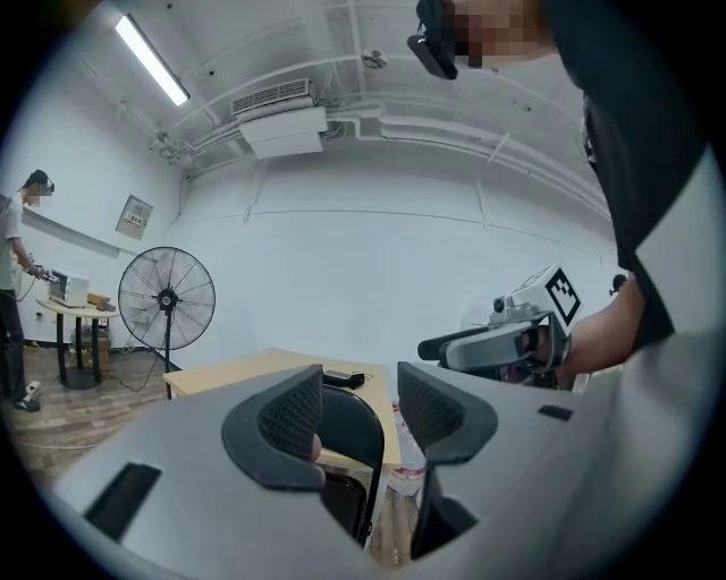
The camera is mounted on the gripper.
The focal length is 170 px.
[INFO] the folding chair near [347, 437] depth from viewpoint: 38.8 centimeters
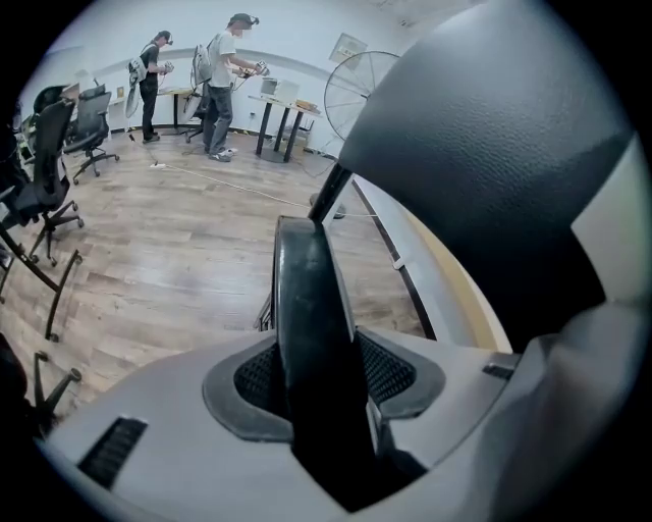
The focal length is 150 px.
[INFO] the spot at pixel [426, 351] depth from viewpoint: 7.3 centimeters
